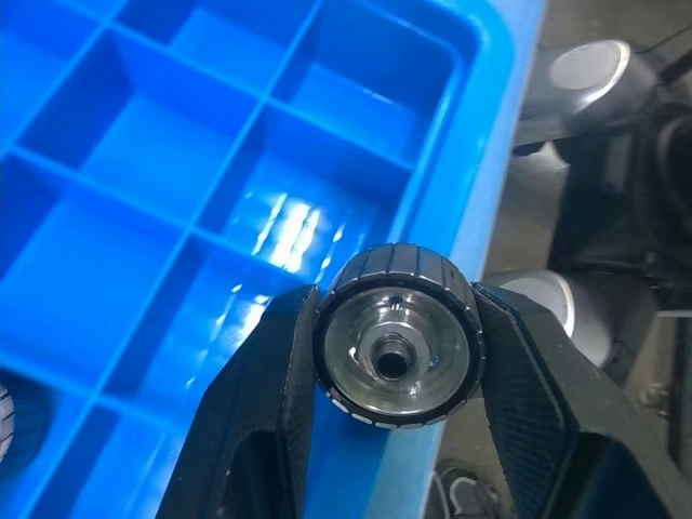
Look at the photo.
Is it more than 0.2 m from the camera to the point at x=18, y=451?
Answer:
No
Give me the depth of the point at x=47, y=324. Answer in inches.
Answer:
5.2 in
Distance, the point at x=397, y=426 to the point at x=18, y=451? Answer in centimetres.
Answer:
10.3 cm
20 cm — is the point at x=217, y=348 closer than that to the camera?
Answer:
Yes
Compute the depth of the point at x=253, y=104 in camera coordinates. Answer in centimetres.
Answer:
14.2 cm
